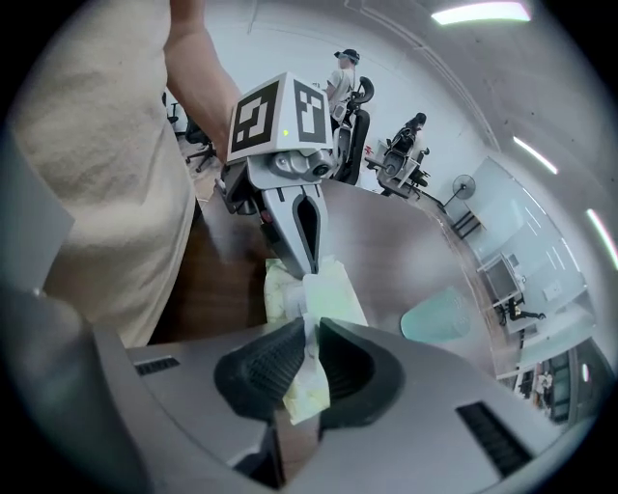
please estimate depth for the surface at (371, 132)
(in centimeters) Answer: Estimated at 250.4 cm.
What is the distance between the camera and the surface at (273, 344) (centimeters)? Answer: Depth: 6.8 cm.
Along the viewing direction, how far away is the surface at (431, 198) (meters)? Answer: Depth: 3.916 m.
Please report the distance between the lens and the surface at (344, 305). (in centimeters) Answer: 15.4 cm, roughly.
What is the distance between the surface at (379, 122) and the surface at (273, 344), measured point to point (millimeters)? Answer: roughly 3765 mm
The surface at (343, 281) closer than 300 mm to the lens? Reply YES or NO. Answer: YES.
